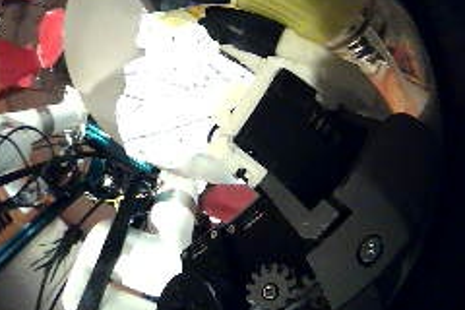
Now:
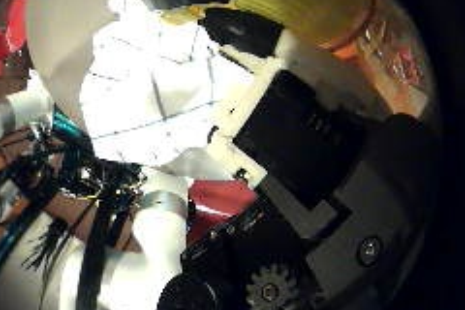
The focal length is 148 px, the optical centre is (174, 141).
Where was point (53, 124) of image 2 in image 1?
[85, 134]
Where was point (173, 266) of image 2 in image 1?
[179, 244]
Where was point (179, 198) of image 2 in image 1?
[190, 196]
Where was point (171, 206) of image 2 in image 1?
[182, 201]
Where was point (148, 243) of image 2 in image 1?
[160, 226]
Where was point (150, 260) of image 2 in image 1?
[160, 238]
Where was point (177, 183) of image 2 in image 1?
[190, 184]
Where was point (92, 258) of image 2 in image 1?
[114, 232]
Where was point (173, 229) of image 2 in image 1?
[182, 218]
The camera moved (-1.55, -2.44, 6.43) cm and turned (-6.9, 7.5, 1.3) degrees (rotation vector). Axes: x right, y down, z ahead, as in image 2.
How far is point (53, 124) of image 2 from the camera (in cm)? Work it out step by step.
Match in image 1: (85, 134)
Lens distortion: too large to triangulate
Depth ≈ 38.5 cm
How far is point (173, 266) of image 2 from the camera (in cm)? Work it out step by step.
Match in image 1: (179, 244)
Lens distortion: too large to triangulate
Depth ≈ 15.3 cm
